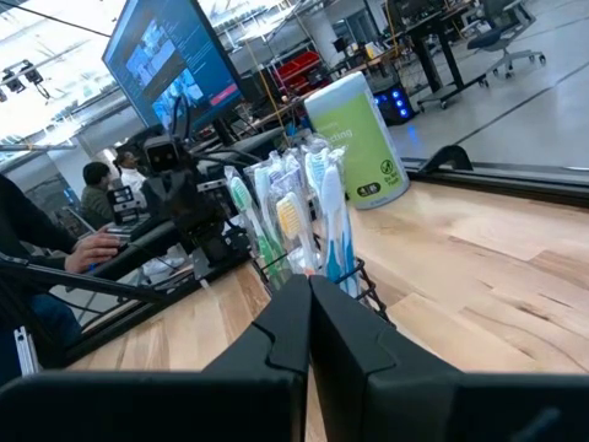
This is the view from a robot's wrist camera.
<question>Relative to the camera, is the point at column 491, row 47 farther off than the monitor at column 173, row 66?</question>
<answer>Yes</answer>
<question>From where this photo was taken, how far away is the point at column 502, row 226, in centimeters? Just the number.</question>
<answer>46</answer>
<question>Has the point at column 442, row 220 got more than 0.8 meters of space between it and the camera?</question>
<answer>No</answer>
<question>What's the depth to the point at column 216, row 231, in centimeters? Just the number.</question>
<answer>74</answer>
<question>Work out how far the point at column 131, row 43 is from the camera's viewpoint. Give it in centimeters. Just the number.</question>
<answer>124</answer>
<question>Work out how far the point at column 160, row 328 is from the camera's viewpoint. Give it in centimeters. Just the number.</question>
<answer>66</answer>
